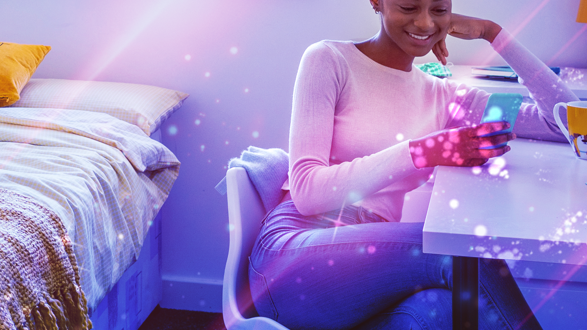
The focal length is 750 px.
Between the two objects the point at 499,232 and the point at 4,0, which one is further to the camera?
the point at 4,0

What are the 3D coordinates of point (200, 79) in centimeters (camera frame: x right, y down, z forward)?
(-34, -31, 275)

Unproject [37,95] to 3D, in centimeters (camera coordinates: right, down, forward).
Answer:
(-85, -23, 252)

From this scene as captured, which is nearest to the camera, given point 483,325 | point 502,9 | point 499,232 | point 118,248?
point 499,232

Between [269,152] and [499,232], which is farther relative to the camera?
[269,152]

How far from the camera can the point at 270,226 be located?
1.48 m

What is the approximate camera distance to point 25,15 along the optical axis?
2875mm

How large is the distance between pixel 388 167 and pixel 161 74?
161 cm

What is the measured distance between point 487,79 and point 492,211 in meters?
1.23

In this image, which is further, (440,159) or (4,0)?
(4,0)

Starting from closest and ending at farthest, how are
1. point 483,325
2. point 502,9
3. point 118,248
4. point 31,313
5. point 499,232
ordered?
point 499,232
point 483,325
point 31,313
point 118,248
point 502,9

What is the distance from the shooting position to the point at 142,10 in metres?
2.76

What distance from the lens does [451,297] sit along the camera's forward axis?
46.9 inches

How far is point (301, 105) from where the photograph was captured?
4.92 feet

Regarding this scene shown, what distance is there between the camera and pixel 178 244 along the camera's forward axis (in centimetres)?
286

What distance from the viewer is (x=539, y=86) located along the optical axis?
168 centimetres

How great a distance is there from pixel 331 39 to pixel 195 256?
114 centimetres

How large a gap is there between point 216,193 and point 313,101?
1.37m

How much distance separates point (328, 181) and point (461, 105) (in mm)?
468

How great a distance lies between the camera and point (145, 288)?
8.48 ft

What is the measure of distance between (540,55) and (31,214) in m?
1.71

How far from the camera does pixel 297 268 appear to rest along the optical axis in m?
1.34

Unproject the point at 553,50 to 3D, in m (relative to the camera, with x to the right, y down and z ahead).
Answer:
(0.87, -0.38, 2.47)
